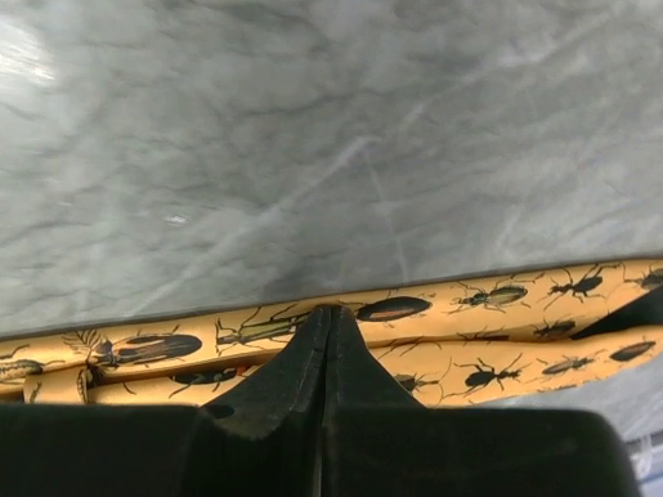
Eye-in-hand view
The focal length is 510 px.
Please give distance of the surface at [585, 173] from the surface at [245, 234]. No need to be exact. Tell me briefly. roughly 4 inches
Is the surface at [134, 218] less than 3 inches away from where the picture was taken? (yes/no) No
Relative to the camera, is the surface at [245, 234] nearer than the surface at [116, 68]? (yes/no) No
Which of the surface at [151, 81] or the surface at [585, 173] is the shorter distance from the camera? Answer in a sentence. The surface at [151, 81] is closer.
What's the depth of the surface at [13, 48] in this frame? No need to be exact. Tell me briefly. 3 inches.
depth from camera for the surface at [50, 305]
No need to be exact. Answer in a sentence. That's 5 inches.
